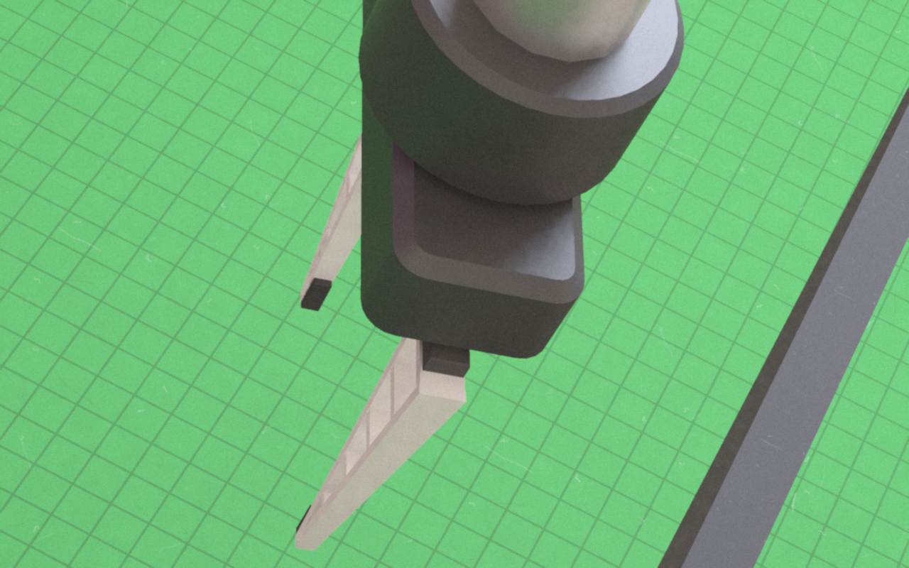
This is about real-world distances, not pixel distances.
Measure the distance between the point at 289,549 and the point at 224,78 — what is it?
40.0 centimetres

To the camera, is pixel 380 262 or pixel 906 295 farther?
pixel 906 295

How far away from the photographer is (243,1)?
214.0cm

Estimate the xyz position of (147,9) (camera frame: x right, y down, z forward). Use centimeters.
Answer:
(-22.4, -20.0, 211.3)

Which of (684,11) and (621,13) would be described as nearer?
(621,13)

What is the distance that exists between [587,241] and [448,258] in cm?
137.7

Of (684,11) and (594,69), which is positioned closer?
(594,69)

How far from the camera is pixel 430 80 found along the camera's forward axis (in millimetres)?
690

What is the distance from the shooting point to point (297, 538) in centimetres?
82.7

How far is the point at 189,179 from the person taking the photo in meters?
2.023

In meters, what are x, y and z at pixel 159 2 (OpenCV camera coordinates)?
(-0.216, -0.206, 2.120)

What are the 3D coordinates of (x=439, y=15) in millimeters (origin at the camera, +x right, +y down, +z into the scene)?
(-4, -63, 684)

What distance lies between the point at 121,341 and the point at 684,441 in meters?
0.389

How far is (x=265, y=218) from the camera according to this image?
201.7cm

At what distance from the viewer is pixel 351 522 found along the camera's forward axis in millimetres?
1876

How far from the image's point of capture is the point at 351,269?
6.582ft

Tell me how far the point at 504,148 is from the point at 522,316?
45 mm

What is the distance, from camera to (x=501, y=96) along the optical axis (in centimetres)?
68.0

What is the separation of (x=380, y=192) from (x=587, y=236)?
4.458 feet

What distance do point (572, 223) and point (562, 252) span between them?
10mm

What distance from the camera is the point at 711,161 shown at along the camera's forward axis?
214.8 cm
